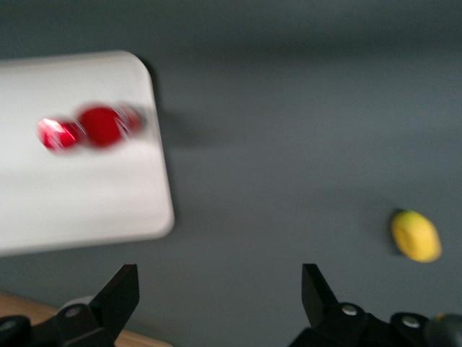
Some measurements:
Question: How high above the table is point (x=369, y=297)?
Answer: Approx. 0.0 cm

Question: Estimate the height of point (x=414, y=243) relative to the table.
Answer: Approx. 4.0 cm

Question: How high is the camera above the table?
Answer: Approx. 40.6 cm

